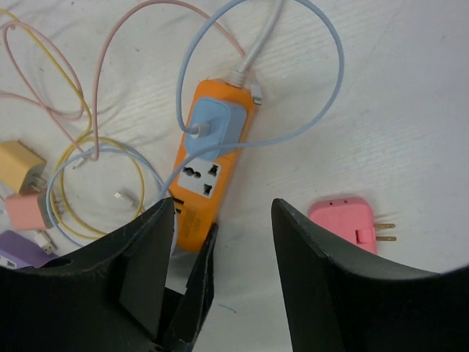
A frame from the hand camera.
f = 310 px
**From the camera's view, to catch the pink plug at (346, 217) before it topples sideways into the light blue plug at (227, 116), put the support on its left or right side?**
left

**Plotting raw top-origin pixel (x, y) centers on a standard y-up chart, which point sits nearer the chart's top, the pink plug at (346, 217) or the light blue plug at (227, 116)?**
the pink plug

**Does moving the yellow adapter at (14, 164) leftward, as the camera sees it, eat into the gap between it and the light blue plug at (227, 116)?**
no

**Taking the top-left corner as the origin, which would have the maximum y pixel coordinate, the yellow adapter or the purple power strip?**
the purple power strip

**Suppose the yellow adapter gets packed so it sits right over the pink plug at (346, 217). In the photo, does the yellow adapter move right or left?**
right

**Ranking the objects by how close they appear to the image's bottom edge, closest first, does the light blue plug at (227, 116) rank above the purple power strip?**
no

